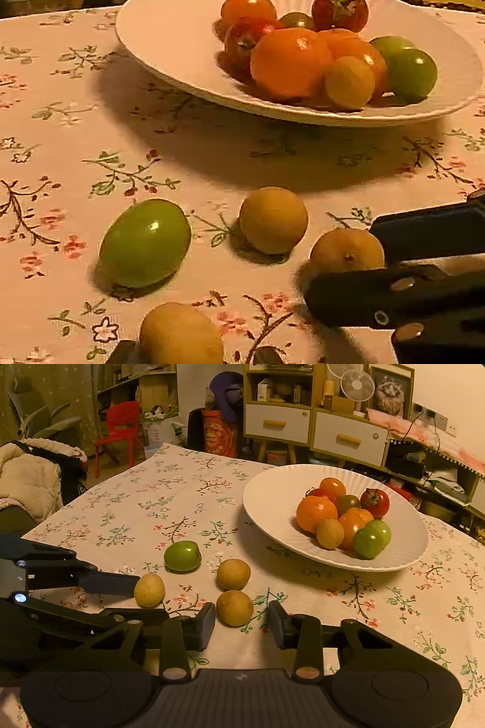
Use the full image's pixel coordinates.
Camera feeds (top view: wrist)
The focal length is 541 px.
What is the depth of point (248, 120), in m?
0.28
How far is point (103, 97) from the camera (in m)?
0.29
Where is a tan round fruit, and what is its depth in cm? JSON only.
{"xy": [180, 348], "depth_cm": 15.4}
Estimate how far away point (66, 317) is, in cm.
18.3
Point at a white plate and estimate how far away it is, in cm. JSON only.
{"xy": [168, 27], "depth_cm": 30.8}
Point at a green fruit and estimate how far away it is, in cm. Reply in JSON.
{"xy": [145, 242], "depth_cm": 18.5}
